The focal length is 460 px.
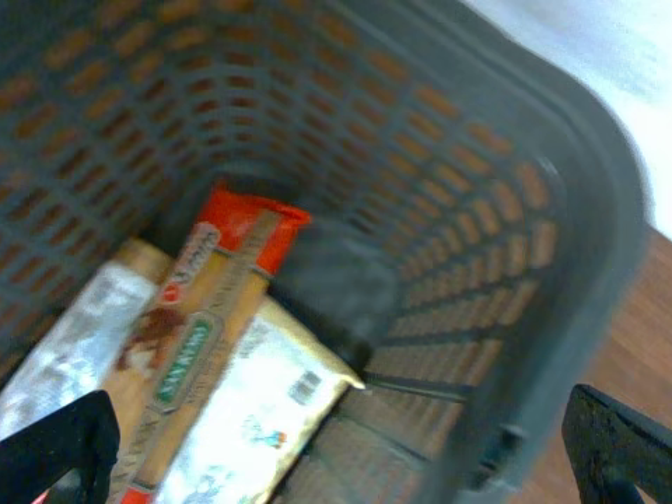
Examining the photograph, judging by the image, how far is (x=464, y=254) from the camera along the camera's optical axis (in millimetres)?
321

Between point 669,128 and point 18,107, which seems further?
point 669,128

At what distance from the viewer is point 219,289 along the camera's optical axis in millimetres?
371

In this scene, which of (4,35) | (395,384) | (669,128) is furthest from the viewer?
(669,128)

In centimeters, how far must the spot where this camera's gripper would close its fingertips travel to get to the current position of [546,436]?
12.9

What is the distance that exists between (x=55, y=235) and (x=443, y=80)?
0.275 metres

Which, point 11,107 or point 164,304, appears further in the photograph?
point 164,304

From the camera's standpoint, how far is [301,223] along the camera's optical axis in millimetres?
405

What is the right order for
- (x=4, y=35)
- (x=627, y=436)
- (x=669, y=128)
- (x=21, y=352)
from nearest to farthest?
1. (x=627, y=436)
2. (x=4, y=35)
3. (x=21, y=352)
4. (x=669, y=128)

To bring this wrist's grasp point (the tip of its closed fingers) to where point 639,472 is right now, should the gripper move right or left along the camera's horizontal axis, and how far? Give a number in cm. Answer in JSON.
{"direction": "right", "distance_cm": 4.6}

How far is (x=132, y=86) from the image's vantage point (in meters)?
0.292

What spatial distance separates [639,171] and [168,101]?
0.302 m

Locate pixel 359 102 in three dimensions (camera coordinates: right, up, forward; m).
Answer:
(0.016, 0.105, 0.319)

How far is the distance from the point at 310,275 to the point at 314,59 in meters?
0.190

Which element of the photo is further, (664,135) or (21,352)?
(664,135)

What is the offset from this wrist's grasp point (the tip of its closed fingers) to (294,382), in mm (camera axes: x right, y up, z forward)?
(-34, -70, 266)

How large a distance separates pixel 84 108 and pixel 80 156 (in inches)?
1.35

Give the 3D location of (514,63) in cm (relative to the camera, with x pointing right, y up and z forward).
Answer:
(9.3, 9.8, 23.4)

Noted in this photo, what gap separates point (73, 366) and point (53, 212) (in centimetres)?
12.4

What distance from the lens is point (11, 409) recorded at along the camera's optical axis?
0.339 metres

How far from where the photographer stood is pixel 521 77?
234mm

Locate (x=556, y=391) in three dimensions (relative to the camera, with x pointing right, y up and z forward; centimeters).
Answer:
(9.3, -5.9, 19.0)

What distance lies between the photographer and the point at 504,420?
192 millimetres

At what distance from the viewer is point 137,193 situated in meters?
0.369

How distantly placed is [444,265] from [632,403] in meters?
0.303

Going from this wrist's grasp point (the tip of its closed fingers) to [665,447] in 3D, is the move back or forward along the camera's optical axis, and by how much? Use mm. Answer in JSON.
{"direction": "back", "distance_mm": 28}

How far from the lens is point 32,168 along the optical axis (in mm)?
264
